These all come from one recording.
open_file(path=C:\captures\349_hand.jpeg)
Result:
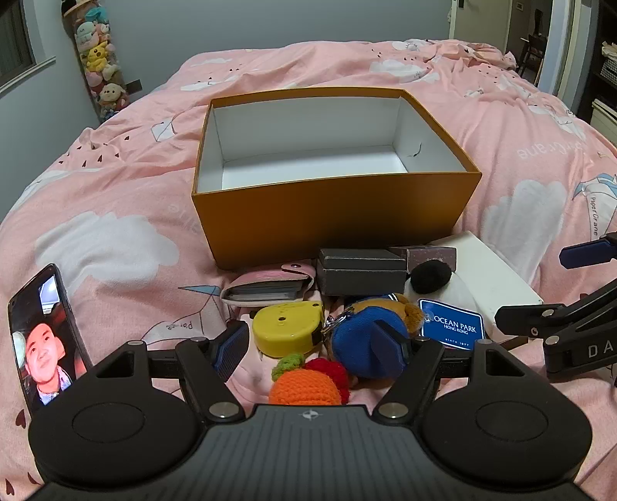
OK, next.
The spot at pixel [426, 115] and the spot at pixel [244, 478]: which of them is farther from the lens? the spot at pixel [426, 115]
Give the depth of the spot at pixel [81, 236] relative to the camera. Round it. 21 cm
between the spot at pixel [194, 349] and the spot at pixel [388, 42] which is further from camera the spot at pixel [388, 42]
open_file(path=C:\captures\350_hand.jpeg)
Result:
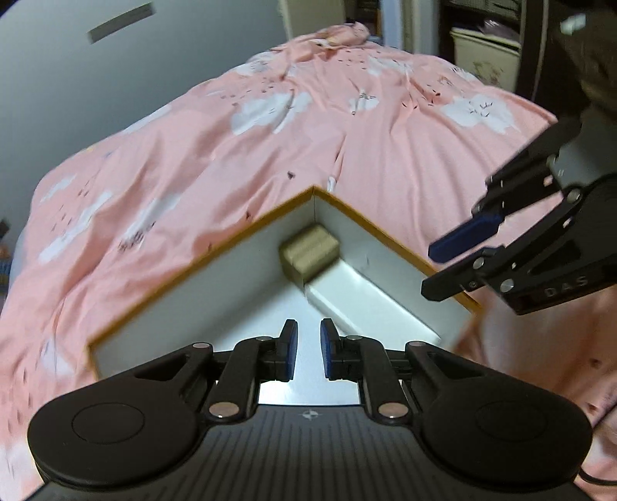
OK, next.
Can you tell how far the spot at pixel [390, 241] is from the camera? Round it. 27 cm
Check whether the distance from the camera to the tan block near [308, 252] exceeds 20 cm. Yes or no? yes
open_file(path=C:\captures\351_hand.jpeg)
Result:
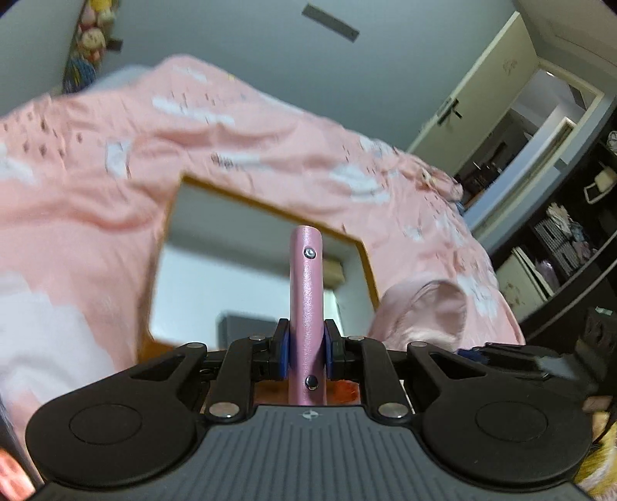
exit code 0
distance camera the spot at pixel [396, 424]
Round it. 6 cm
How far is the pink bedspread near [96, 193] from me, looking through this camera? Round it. 31 cm
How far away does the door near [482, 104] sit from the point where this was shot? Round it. 175 cm
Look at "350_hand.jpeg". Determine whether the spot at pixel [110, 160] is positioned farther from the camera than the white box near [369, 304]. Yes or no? yes
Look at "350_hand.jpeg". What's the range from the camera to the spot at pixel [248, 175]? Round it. 46 cm
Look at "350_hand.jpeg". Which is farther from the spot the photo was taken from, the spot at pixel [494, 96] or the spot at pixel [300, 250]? the spot at pixel [494, 96]
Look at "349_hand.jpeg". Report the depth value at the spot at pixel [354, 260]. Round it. 21 cm
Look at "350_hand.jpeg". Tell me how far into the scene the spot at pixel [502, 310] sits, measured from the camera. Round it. 25 cm
